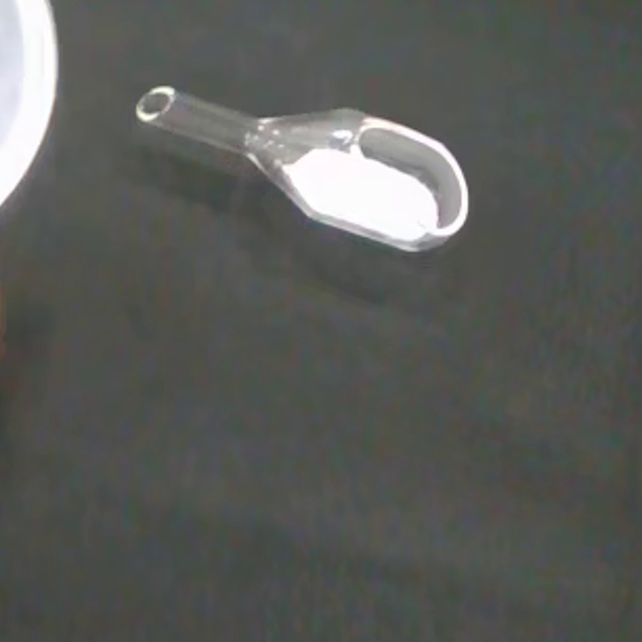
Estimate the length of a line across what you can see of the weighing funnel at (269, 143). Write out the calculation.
Real size ~ 10.9 cm
Endpoints: (138, 100), (466, 209)
Size in the image = sqrt((466 - 138)**2 + (209 - 100)**2) = 346 px
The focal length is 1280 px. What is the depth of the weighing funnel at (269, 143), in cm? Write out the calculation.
Depth = focal length * real size / size in the image = 1280 * 10.9 / 346 = 40.3 cm
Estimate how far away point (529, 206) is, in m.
0.430
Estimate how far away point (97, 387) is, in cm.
36.4
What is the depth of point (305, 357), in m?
0.387
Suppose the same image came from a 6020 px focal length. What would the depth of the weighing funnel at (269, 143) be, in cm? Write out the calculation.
Depth = focal length * real size / size in the image = 6020 * 10.9 / 346 = 189.6 cm
